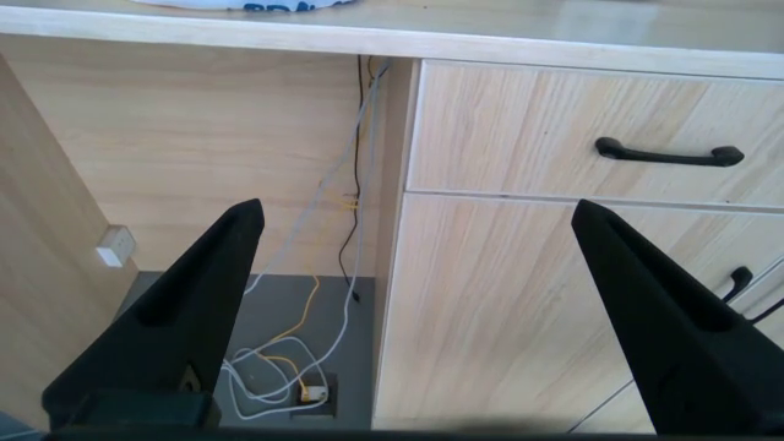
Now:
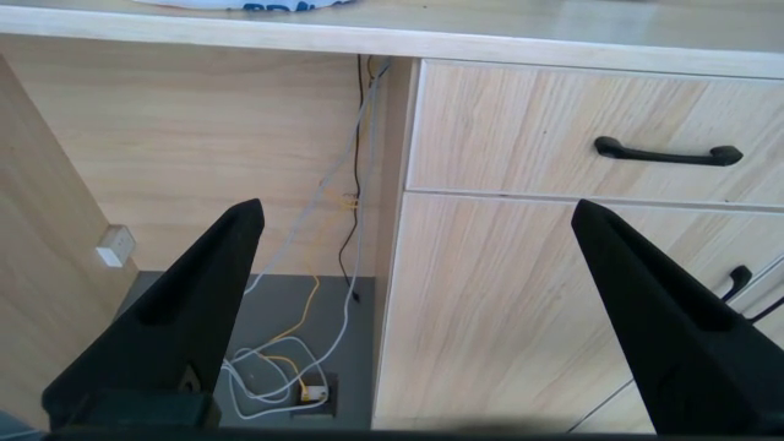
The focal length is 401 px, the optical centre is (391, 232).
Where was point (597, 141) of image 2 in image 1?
[598, 142]
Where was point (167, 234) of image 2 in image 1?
[167, 234]
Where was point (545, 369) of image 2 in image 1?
[545, 370]
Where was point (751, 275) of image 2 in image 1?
[752, 276]
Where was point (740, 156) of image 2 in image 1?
[741, 157]
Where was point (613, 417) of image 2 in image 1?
[613, 417]
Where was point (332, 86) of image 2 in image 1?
[332, 86]
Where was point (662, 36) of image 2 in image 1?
[663, 36]
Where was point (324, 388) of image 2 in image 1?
[323, 389]
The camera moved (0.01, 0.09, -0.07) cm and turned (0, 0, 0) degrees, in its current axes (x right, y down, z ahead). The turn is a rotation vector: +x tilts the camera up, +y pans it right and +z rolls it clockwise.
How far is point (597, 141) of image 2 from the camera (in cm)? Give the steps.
In image 1: (598, 142)
Lens distortion: small
With the camera's turn undone = (598, 142) rotated by (0, 0, 0) degrees = (598, 142)
Shift in x = 598 - 597 = 1 px, too small to triangulate
Estimated depth ~ 33.5 cm
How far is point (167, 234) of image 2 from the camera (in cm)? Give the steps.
In image 1: (167, 234)
Lens distortion: small
With the camera's turn undone = (167, 234) rotated by (0, 0, 0) degrees = (167, 234)
Shift in x = 167 - 167 = 0 px, too small to triangulate
Estimated depth ~ 103.2 cm
